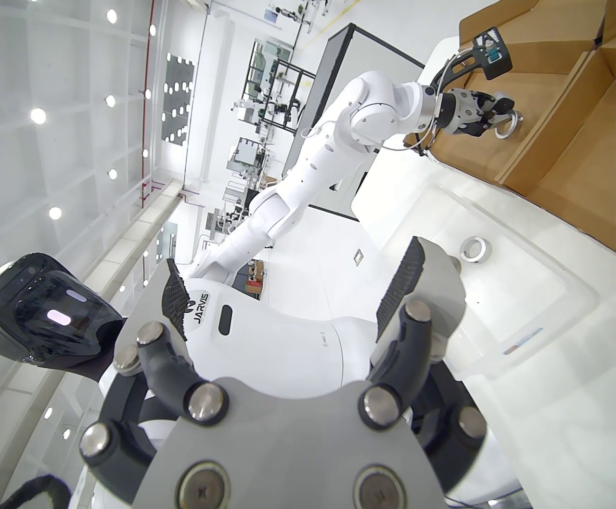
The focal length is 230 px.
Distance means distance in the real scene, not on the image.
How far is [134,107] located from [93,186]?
184.8cm

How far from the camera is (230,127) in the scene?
5.084 meters

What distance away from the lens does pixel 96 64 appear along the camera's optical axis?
3455 mm

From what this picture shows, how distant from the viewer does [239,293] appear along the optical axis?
54.3 cm

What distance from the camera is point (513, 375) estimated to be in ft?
1.040

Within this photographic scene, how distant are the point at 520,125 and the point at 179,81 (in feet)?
20.177

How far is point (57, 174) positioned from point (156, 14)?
3.515m

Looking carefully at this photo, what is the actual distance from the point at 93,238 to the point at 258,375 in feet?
18.592

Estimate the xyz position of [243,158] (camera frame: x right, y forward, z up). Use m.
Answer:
(-0.932, 4.088, 1.567)

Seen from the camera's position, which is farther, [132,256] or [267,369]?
[132,256]

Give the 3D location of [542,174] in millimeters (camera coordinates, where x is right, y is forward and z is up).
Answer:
(389, 329, 115)

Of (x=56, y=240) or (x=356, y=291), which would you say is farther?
(x=56, y=240)

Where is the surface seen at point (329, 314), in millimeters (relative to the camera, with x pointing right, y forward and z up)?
(367, 2550, -750)

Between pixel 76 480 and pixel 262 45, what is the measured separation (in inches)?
351.49

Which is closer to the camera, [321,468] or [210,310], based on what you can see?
[321,468]

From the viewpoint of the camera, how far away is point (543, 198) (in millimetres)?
328

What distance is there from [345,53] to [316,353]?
3.352ft

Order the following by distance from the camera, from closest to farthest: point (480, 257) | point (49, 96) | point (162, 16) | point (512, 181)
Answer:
1. point (512, 181)
2. point (480, 257)
3. point (49, 96)
4. point (162, 16)

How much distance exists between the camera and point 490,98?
364 mm

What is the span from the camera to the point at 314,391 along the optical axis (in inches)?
16.40

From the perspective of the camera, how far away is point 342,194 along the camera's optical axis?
1.107 m

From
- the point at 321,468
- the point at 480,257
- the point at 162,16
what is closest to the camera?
the point at 321,468

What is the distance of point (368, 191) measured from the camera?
2.862ft
